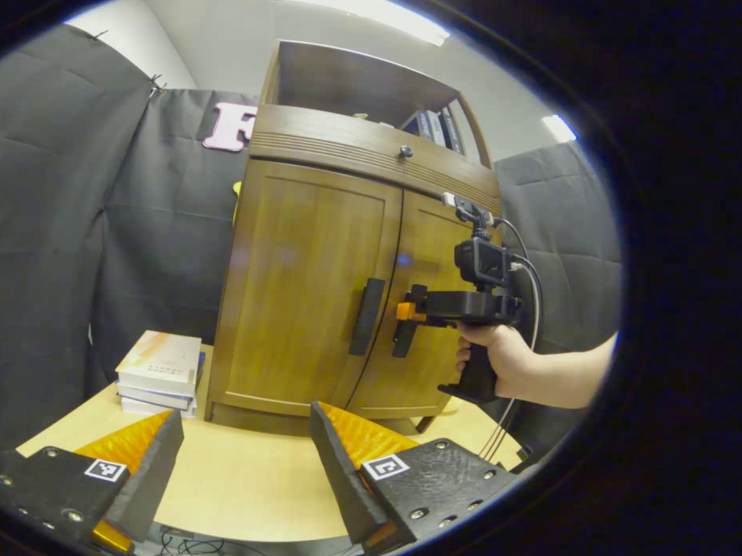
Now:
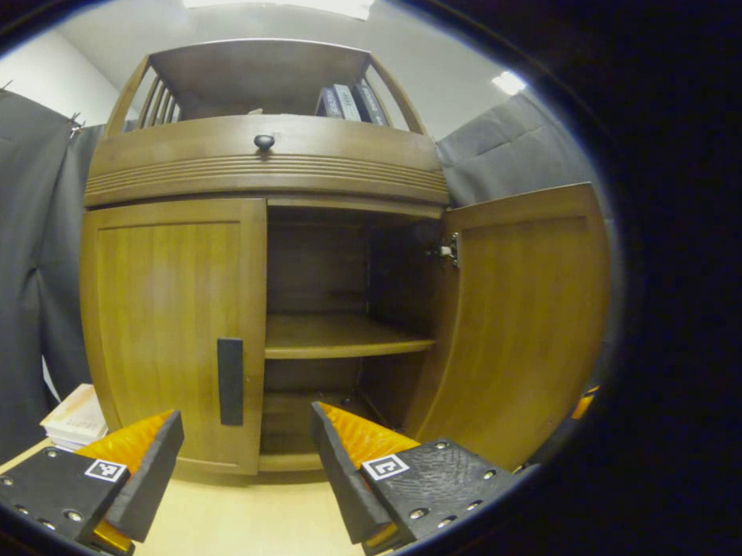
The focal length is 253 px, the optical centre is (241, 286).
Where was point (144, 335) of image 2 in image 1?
[286, 273]
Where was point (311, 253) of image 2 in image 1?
hidden
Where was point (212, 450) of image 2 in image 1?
[301, 392]
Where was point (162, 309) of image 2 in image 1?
[309, 253]
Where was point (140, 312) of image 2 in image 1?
[288, 253]
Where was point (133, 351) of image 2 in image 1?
[269, 287]
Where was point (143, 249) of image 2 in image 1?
[302, 202]
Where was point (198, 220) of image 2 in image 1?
[351, 192]
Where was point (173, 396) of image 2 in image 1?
[291, 333]
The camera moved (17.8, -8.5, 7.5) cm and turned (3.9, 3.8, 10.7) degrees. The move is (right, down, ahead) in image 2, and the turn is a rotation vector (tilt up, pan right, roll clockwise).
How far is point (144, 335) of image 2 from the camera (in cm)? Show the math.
In image 1: (286, 273)
Lens distortion: too large to triangulate
Depth by eye ≈ 33.4 cm
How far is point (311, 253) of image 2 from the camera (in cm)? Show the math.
In image 1: hidden, so can't triangulate
Depth by eye ≈ 67.4 cm
